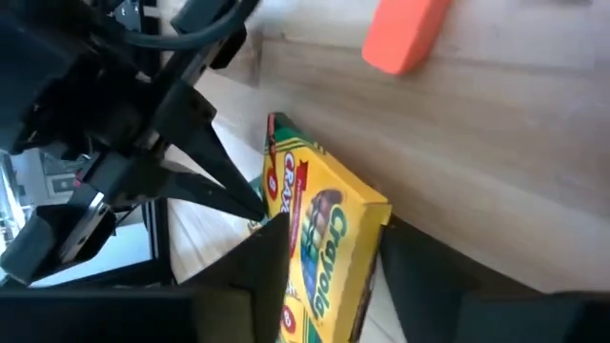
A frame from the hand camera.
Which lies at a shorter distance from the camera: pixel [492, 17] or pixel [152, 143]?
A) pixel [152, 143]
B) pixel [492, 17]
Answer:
B
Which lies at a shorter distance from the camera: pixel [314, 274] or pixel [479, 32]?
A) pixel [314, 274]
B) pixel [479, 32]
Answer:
B
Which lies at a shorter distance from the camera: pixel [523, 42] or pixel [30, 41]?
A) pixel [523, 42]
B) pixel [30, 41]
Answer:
A
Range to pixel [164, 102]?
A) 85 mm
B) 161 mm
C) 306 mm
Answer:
B
